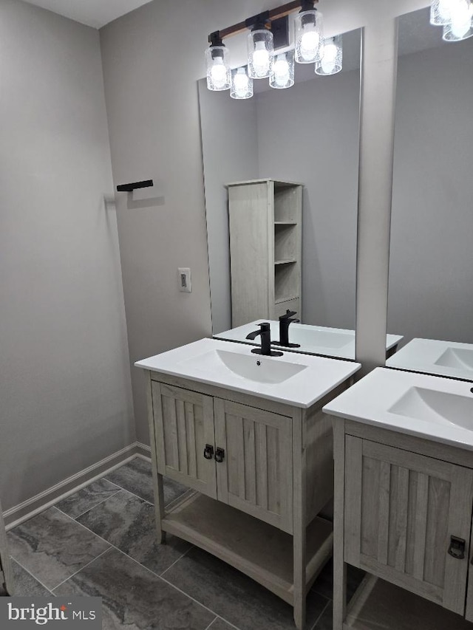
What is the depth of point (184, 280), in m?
2.273
